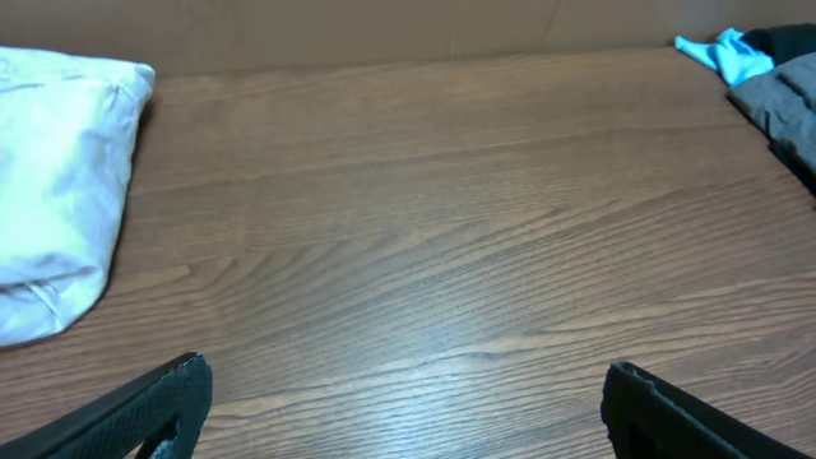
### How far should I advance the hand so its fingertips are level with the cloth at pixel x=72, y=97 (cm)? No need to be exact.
Approximately 29 centimeters

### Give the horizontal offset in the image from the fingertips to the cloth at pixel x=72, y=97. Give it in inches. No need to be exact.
Left by 11 inches

